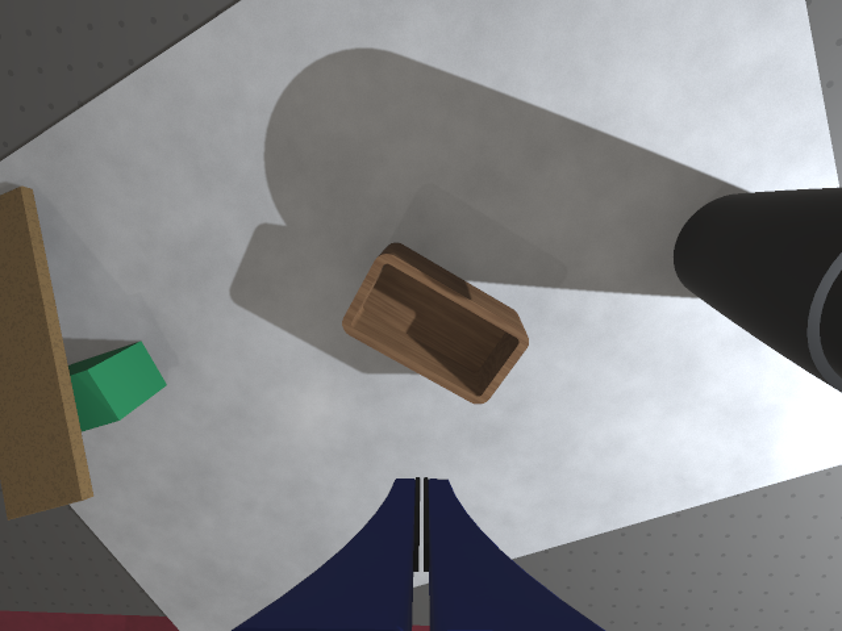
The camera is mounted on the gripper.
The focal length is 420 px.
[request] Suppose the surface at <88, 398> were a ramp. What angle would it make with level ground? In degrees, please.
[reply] 0 deg
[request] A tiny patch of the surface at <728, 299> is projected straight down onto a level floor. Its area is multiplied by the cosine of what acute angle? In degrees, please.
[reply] 86 deg
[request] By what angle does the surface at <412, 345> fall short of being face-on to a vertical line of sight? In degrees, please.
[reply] 89 deg
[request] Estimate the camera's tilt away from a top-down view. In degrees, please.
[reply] 19 deg
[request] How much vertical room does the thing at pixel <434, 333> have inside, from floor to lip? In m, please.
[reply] 0.034 meters
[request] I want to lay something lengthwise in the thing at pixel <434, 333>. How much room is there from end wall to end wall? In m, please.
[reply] 0.091 meters
